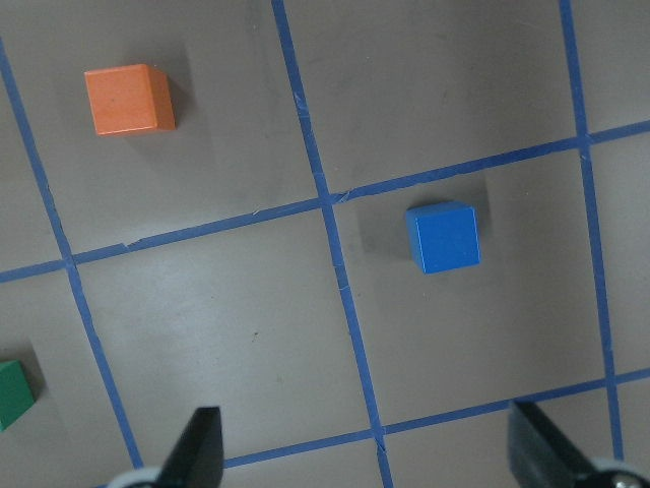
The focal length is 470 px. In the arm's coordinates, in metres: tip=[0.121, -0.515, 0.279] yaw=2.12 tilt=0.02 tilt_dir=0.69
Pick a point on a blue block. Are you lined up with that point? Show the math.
Blue block: at (443, 233)
Where the gripper would land: (339, 265)
Gap right in the image: about 0.084 m
Gap up in the image: about 0.034 m
Image right, in the arm's axes = (cos(yaw), sin(yaw)) = (cos(2.12), sin(2.12)) = (-0.522, 0.853)
Image up, in the arm's axes = (-sin(yaw), cos(yaw)) = (-0.853, -0.522)
Move = gap right * image right + gap up * image up = 0.084 * (-0.522, 0.853) + 0.034 * (-0.853, -0.522) = (-0.073, 0.054) m
Target = tip + move = (0.121, -0.515) + (-0.073, 0.054) = (0.048, -0.461) m
Length of the move = sqrt((-0.073)^2 + 0.054^2) = 0.091 m
Lined up (within 0.02 m)? 0.091 >= 0.02, so no
